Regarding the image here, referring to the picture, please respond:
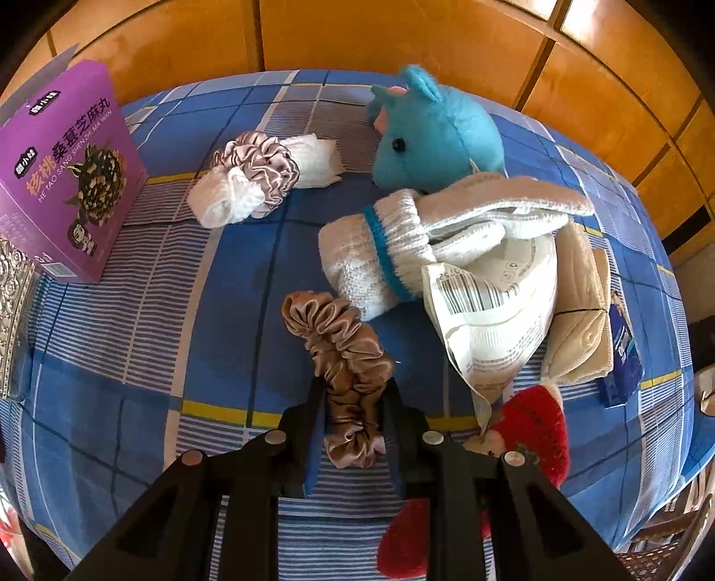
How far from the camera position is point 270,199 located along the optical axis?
0.269 metres

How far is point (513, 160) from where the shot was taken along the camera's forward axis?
0.656 ft

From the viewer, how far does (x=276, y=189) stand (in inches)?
10.53

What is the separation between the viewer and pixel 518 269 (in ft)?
0.655

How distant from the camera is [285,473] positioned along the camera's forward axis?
0.221 ft

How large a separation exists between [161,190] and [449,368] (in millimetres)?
460

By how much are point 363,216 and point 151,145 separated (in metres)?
0.483

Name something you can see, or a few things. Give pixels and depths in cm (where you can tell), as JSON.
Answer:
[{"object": "bronze satin scrunchie", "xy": [339, 339], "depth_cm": 11.0}, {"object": "white cloth", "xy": [227, 199], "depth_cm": 23.6}, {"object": "red strawberry toy", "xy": [536, 429], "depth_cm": 17.2}, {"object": "blue plush mouse", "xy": [438, 133], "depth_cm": 20.0}, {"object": "purple snack box", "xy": [67, 178]}, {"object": "folded beige towel", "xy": [576, 313], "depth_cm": 24.3}]

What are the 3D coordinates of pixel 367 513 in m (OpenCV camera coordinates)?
(0.015, 0.183, 0.201)

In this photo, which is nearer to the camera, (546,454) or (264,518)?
(264,518)

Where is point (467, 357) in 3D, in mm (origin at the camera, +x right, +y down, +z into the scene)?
(97, 38, 213)

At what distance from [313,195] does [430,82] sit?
7.87 inches

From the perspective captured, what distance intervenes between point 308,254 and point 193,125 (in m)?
0.404

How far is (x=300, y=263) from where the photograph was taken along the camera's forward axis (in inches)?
11.34

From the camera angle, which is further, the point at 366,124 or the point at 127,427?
the point at 366,124

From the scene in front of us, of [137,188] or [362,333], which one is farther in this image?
[137,188]

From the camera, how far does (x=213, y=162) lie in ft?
0.820

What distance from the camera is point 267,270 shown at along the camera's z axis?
0.924ft
